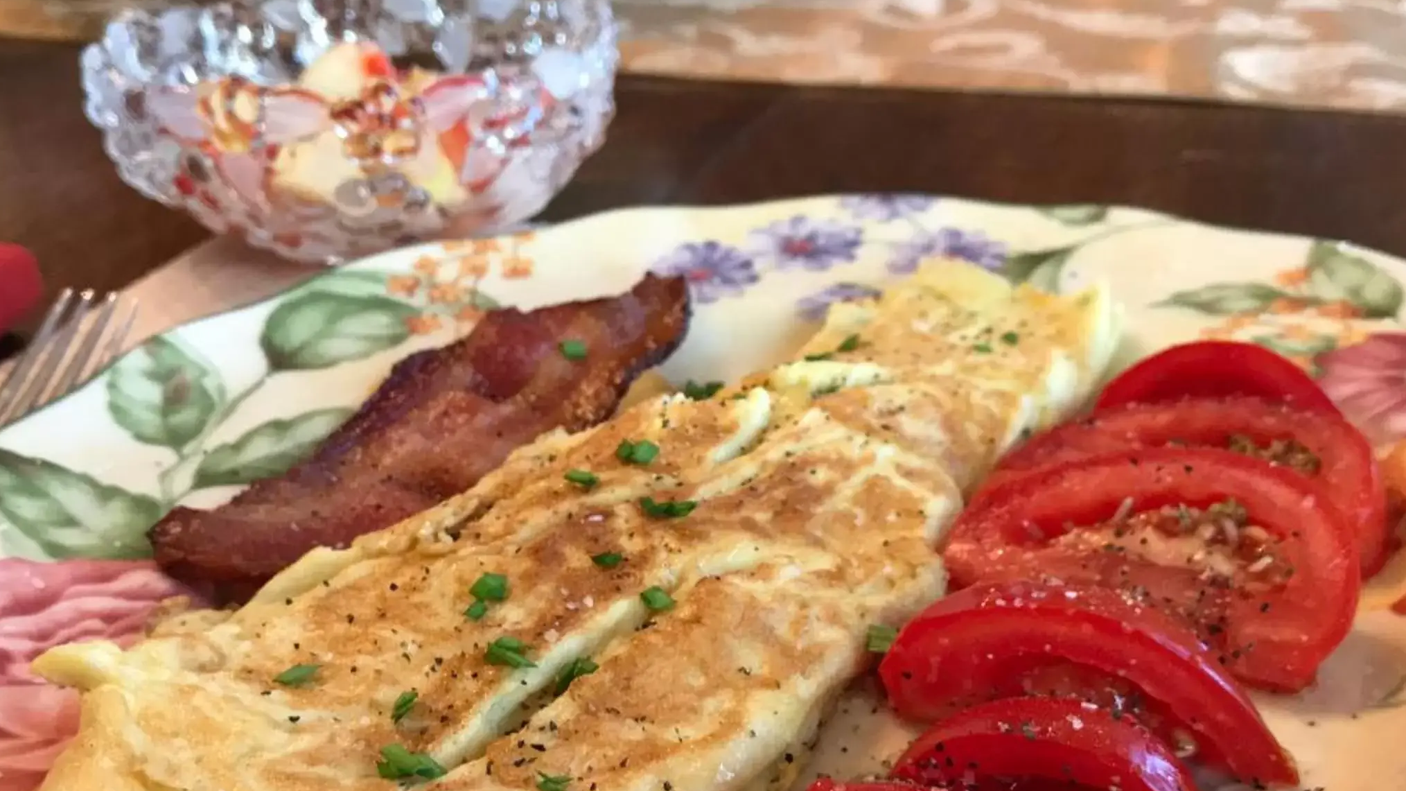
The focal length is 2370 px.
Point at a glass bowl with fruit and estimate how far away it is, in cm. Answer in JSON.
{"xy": [358, 106], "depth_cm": 51.1}
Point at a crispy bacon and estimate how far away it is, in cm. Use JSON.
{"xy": [433, 435], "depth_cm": 42.9}
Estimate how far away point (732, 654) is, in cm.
36.5
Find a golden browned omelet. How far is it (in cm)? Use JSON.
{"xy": [585, 647], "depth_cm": 36.9}
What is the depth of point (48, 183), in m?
0.58
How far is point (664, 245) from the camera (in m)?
0.49
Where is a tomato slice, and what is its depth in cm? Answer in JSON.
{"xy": [1077, 665], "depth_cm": 35.6}
